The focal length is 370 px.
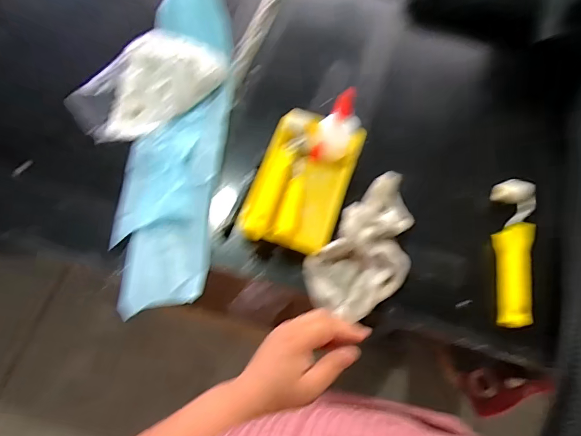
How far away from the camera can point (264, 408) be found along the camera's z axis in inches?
13.51

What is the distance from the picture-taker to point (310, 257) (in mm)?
486

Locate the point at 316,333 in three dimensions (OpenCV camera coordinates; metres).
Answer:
(0.026, 0.114, 0.370)

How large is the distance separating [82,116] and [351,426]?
52.9cm

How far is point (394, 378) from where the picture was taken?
53.99 inches

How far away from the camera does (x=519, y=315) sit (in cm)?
47.6

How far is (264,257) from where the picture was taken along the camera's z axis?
52.2 centimetres

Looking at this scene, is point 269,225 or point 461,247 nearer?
point 269,225

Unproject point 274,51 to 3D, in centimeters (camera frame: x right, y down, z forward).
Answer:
(-2.9, -29.4, 65.9)

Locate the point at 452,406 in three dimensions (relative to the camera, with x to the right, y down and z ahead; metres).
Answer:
(0.477, 0.555, 1.099)

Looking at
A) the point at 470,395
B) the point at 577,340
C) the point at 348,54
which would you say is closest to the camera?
the point at 577,340

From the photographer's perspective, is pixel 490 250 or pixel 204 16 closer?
pixel 490 250

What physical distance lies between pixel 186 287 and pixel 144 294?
0.05 meters

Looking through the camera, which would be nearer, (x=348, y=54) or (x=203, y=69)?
(x=203, y=69)

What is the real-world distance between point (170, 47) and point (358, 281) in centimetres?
45.1

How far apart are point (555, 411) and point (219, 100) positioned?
62.3cm

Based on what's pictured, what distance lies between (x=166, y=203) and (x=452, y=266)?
414 mm

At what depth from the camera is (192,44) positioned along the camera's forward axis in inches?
22.99

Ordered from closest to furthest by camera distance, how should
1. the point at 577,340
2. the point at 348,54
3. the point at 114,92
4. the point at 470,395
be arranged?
the point at 577,340, the point at 114,92, the point at 348,54, the point at 470,395

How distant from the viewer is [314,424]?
266 mm

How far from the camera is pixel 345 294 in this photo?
47.9cm

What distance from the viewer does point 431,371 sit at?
3.716 feet

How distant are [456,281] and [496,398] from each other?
76.4cm
